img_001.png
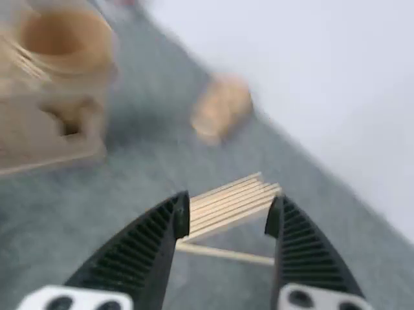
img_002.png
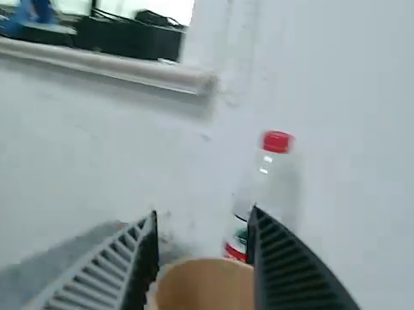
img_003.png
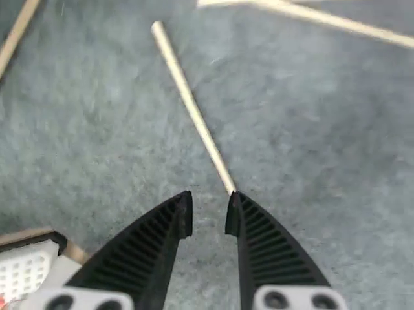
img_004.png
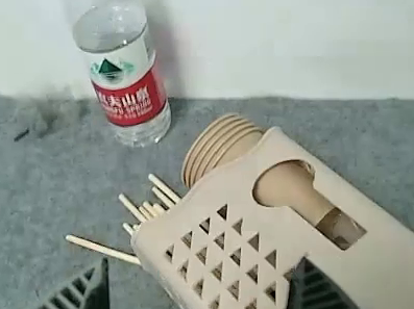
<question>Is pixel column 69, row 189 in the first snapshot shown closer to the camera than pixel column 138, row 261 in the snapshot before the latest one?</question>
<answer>No.</answer>
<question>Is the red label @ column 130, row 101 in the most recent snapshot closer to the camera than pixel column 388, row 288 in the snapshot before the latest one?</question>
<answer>No.</answer>
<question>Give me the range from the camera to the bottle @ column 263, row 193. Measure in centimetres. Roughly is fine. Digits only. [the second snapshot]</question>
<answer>46</answer>
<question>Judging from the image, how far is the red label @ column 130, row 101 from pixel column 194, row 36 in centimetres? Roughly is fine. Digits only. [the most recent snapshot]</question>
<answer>8</answer>
